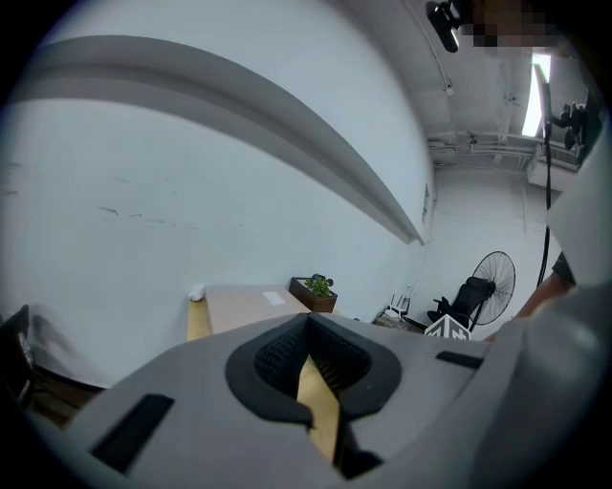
Work out how far the box at x=244, y=308 is from the camera's viewpoint. In metres, please. Just the number. Answer: 0.394
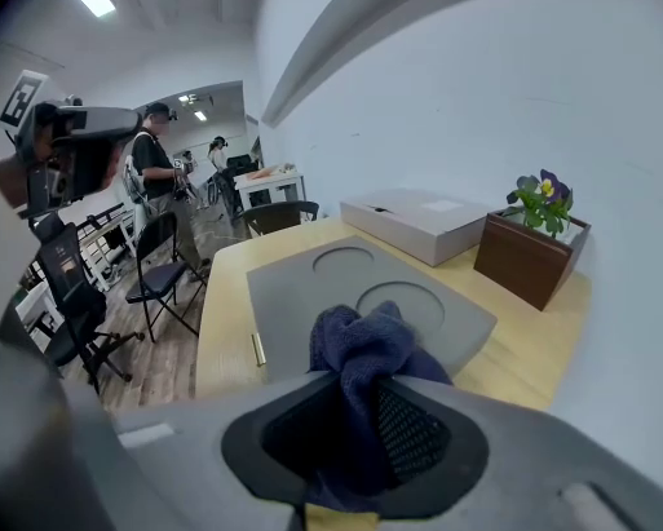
Work out how far the grey box at x=337, y=291 is from the camera's viewpoint. In metres, please. Just the number. Answer: 0.205
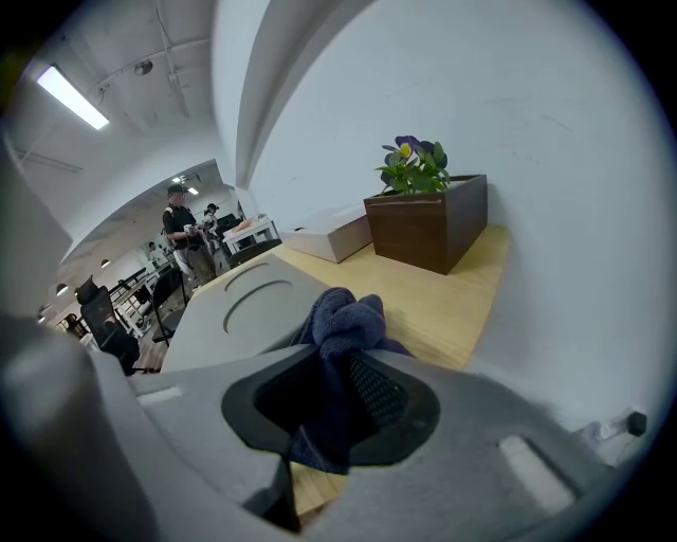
Work out how far the bunched dark blue cloth at x=346, y=313 is from the camera's viewpoint. In metres, please. Just the number. Answer: 0.102
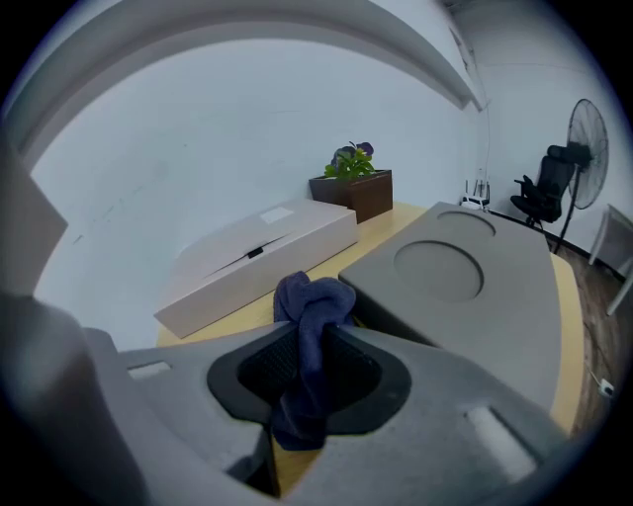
Work out how far the point at x=400, y=209 is from the camera's viewpoint. In metres, please. Just the number. Answer: 0.352
